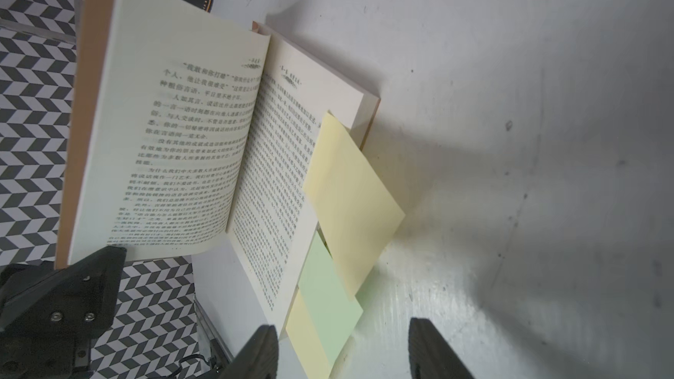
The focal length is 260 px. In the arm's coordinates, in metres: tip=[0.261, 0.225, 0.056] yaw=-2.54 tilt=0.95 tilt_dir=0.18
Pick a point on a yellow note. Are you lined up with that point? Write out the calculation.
Yellow note: pixel (352, 200)
Going straight down, the gripper lands at: (320, 329)
Error right in the image ≈ -0.021 m (measured in the arm's xy plane; from this camera angle, the point appears right of the landing spot)
Error up in the image ≈ 0.038 m
Image right, in the arm's axes = (cos(yaw), sin(yaw)) = (cos(-2.54), sin(-2.54)) = (-0.824, -0.566)
Image up, in the arm's axes = (-sin(yaw), cos(yaw)) = (0.566, -0.824)
Move = error right × image right + error up × image up = -0.021 × (-0.824, -0.566) + 0.038 × (0.566, -0.824) = (0.039, -0.019) m
New position = tip + move = (0.261, 0.225) + (0.039, -0.019) = (0.300, 0.206) m
Distance to move = √(0.039² + (-0.019)²) = 0.043 m
Lined up (within 0.02 m)? 0.043 ≥ 0.02, so no
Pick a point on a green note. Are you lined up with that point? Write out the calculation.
Green note: pixel (328, 303)
Going straight down, the gripper lands at: (320, 329)
Error right in the image ≈ -0.048 m (measured in the arm's xy plane; from this camera angle, the point appears right of the landing spot)
Error up in the image ≈ -0.030 m (measured in the arm's xy plane; from this camera angle, the point appears above the landing spot)
Image right, in the arm's axes = (cos(yaw), sin(yaw)) = (cos(-2.54), sin(-2.54)) = (-0.824, -0.566)
Image up, in the arm's axes = (-sin(yaw), cos(yaw)) = (0.566, -0.824)
Move = error right × image right + error up × image up = -0.048 × (-0.824, -0.566) + (-0.030) × (0.566, -0.824) = (0.023, 0.052) m
New position = tip + move = (0.261, 0.225) + (0.023, 0.052) = (0.284, 0.277) m
Distance to move = √(0.023² + 0.052²) = 0.057 m
Lined up (within 0.02 m)? 0.057 ≥ 0.02, so no
